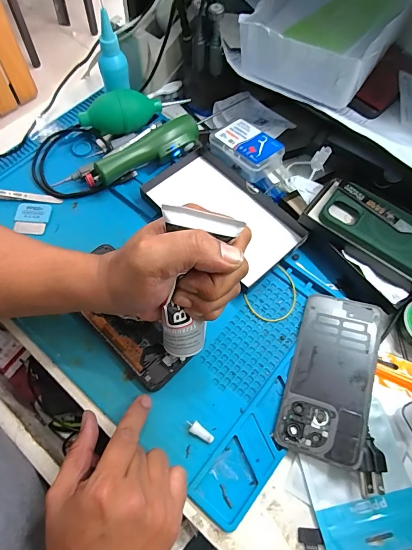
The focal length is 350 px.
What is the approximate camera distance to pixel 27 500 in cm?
28.0

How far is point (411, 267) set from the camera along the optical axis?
366 mm

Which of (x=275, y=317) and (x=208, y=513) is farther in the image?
(x=275, y=317)

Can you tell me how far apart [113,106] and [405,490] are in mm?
509

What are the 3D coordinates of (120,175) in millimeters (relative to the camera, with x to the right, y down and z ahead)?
(-103, -118, 417)

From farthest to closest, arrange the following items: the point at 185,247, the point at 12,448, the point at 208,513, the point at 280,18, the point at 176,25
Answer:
the point at 176,25, the point at 280,18, the point at 12,448, the point at 208,513, the point at 185,247

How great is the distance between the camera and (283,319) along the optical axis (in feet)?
1.217

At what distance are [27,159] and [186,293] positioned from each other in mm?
332

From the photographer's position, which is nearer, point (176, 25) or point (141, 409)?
point (141, 409)

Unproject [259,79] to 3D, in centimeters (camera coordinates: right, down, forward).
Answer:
(6.2, -22.6, 41.5)

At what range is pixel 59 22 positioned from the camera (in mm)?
1870

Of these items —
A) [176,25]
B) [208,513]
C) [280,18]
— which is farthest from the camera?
[176,25]

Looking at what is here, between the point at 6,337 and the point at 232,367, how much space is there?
271 millimetres

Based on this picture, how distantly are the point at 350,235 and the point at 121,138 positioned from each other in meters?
0.303

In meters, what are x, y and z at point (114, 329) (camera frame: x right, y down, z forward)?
(-0.093, 0.056, 0.346)

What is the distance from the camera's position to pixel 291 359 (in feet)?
1.140

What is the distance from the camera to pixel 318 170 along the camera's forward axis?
1.408 ft

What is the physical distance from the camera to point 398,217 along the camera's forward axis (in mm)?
391

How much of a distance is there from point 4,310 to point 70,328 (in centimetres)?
7.3

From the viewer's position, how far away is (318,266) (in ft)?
1.326

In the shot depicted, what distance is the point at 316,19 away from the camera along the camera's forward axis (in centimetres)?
39.5

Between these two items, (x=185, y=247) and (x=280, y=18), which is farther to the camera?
(x=280, y=18)

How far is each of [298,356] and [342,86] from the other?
10.90 inches
